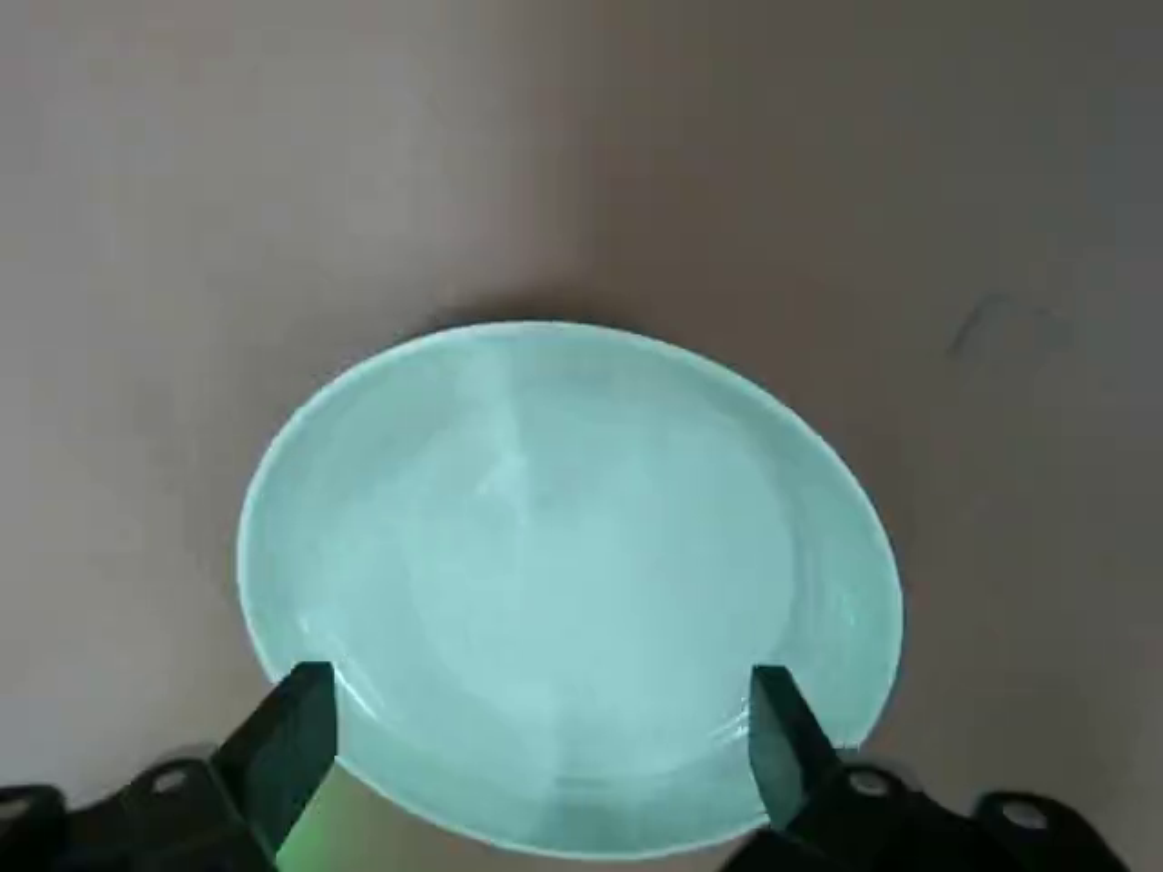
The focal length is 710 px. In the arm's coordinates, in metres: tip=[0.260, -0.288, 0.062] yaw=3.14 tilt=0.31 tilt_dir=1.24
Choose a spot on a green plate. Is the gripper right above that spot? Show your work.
Green plate: pixel (567, 582)
Spot straight below the gripper: (582, 524)
Gap right in the picture ≈ -0.005 m
Gap up in the picture ≈ -0.021 m
Picture right, in the arm's axes = (cos(yaw), sin(yaw)) = (cos(3.14), sin(3.14)) = (-1.000, 0.002)
Picture up, in the arm's axes = (-sin(yaw), cos(yaw)) = (-0.002, -1.000)
Move = gap right × picture right + gap up × picture up = -0.005 × (-1.000, 0.002) + (-0.021) × (-0.002, -1.000) = (0.005, 0.021) m
Target = tip + move = (0.260, -0.288) + (0.005, 0.021) = (0.265, -0.267) m
Length of the move = √(0.005² + 0.021²) = 0.022 m
Lined up (within 0.02 m)? 0.022 ≥ 0.02, so no
